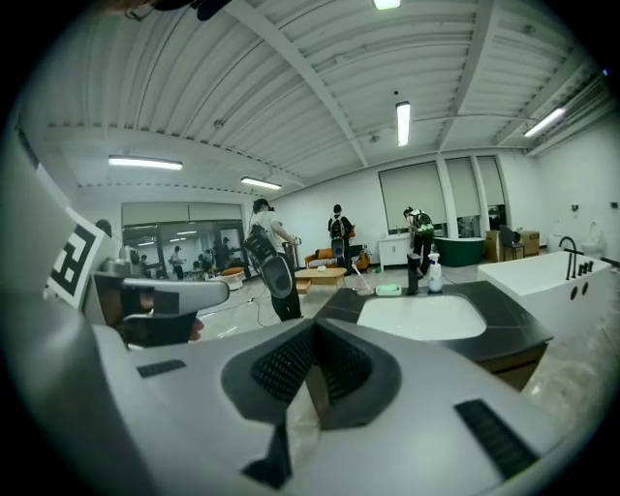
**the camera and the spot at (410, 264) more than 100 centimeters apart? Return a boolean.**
False

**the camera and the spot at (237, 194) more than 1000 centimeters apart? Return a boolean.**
False

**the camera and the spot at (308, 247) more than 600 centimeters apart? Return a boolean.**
False

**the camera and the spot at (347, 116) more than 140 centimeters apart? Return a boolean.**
True

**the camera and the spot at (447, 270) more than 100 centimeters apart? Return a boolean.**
True

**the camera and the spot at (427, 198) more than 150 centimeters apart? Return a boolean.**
True

